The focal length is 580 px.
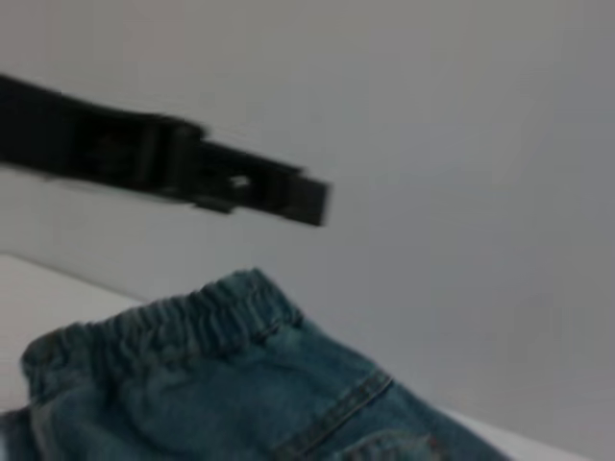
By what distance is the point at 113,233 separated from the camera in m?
0.539

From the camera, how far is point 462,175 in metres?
0.376

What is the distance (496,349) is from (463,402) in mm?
47

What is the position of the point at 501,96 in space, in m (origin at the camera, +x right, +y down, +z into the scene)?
(0.115, -0.083, 0.358)

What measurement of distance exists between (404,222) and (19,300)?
13.35 inches

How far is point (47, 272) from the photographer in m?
0.582

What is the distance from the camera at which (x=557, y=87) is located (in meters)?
0.343

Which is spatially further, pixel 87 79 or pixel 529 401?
pixel 87 79

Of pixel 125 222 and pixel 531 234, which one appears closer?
pixel 531 234

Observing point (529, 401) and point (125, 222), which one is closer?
point (529, 401)

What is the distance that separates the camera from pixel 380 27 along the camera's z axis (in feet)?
1.270

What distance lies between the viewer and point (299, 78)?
41.9 centimetres

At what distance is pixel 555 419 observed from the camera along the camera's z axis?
1.222 ft

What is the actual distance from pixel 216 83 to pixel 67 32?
161 millimetres

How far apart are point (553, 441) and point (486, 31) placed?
0.260 metres

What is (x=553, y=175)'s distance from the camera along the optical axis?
0.349 metres

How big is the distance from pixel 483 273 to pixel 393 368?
100 mm

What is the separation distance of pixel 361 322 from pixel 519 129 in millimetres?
175

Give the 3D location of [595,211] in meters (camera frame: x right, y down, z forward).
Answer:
(0.164, -0.012, 0.341)

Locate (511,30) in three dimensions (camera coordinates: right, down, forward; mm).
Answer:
(118, -121, 350)

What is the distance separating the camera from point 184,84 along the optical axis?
1.528ft
